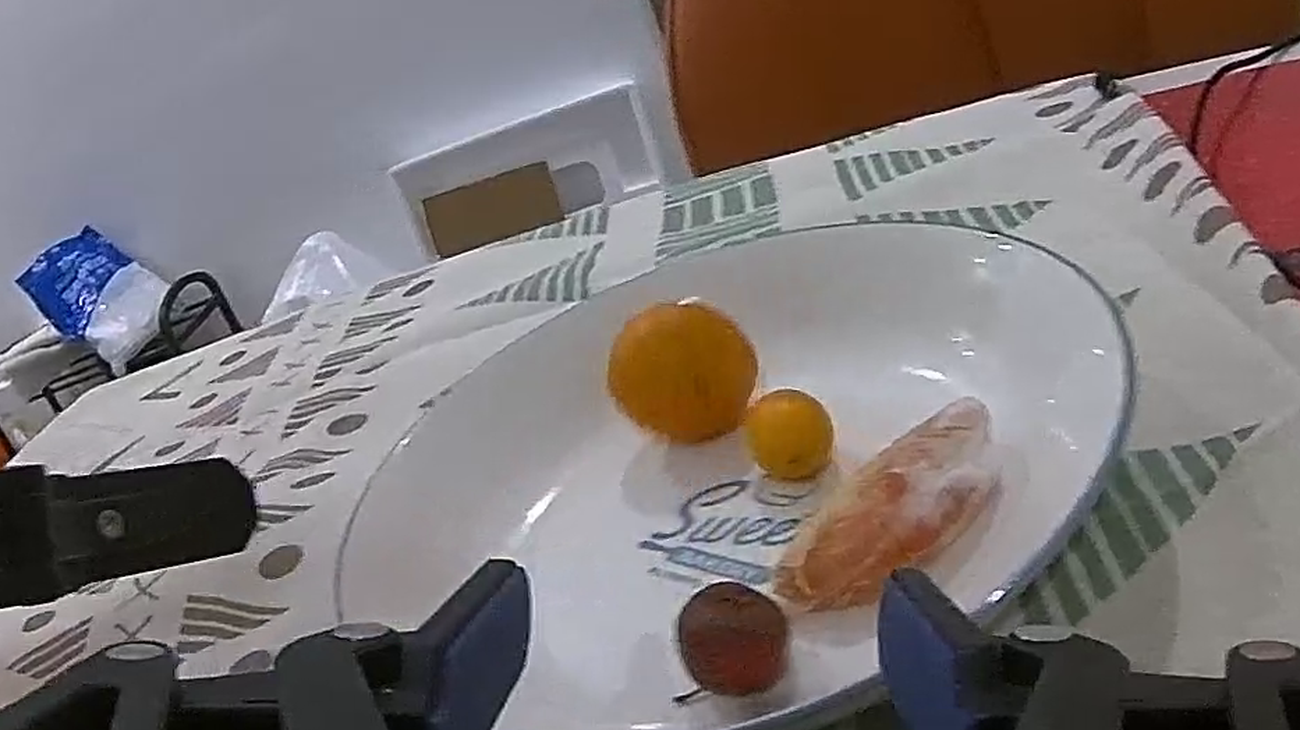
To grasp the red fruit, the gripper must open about 0.023 meters.
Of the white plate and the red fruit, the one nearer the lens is the red fruit.
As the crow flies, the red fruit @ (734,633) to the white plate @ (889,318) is 0.127 meters.
